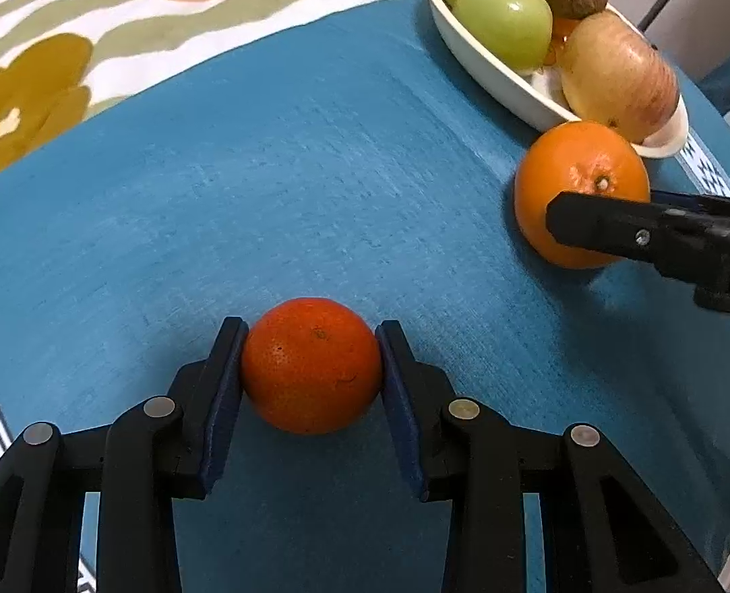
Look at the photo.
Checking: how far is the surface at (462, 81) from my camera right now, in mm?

Close to 197 mm.

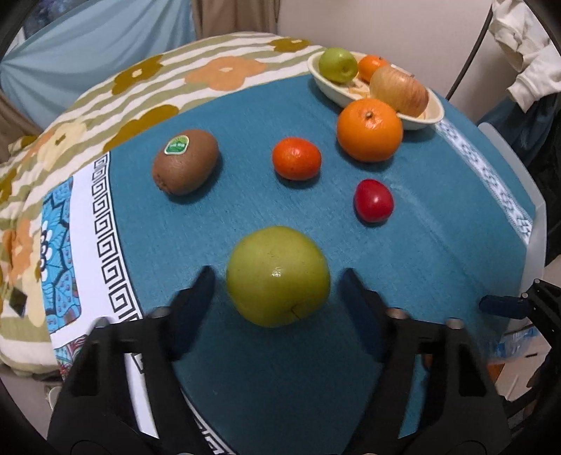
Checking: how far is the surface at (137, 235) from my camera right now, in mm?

Close to 146 mm.

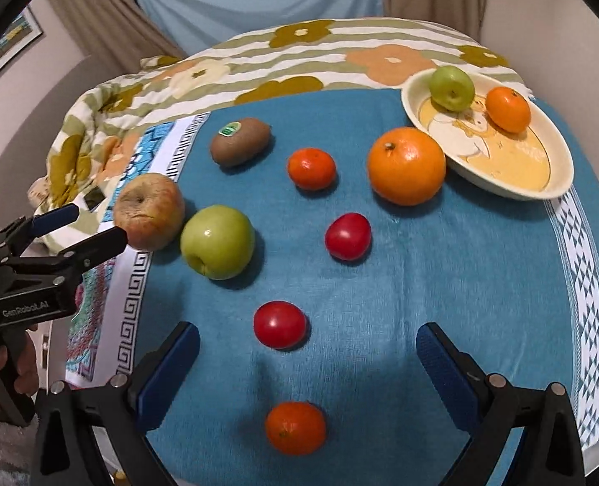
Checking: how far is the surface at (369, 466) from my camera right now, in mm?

Close to 114 mm.

